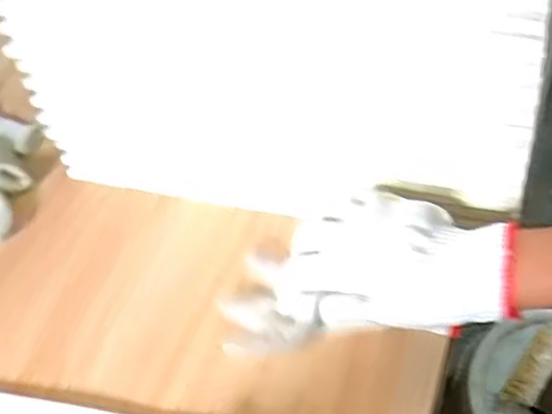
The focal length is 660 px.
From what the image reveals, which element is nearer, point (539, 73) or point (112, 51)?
point (539, 73)

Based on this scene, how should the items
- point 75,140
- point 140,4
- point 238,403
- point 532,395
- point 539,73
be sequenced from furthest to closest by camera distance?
point 532,395 > point 75,140 > point 140,4 > point 238,403 > point 539,73

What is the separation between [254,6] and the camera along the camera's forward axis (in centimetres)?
44.0

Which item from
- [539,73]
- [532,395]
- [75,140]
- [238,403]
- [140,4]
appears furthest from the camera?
[532,395]

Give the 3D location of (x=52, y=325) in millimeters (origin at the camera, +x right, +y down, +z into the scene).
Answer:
(-157, 87, 503)

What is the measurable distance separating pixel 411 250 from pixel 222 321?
0.146 meters

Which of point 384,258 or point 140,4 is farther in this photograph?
point 140,4

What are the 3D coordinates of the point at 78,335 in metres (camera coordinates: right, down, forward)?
(-0.136, 0.092, 0.491)

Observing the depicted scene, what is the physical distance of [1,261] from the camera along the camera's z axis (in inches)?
21.89

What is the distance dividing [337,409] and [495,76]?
0.738 feet

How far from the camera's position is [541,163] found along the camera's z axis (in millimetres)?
1583

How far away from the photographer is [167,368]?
44.8 centimetres

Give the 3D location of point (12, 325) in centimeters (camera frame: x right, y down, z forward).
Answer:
(-18.4, 8.7, 50.6)

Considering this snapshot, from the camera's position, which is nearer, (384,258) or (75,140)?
(384,258)

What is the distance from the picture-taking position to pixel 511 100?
0.398 m

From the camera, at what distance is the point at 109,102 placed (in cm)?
53.9

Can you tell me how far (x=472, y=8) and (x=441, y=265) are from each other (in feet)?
0.473

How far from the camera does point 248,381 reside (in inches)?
16.60

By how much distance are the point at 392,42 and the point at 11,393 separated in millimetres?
328

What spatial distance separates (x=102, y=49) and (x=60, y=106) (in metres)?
0.068

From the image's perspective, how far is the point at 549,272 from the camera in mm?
350

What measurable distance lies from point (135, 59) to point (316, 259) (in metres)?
0.202

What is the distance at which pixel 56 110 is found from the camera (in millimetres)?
556
